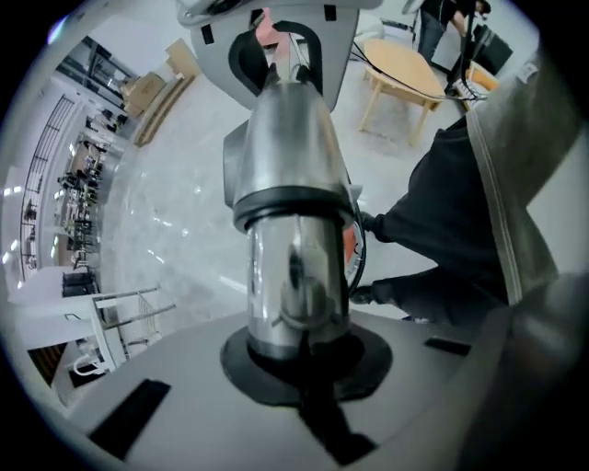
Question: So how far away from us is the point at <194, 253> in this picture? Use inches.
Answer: 40.8

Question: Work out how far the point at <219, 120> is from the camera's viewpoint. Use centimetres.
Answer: 115.7

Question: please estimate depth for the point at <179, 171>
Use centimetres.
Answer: 119.6

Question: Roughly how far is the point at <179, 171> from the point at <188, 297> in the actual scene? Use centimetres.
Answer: 133.6

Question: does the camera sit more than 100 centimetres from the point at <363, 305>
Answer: no

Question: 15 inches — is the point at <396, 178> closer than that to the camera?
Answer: no

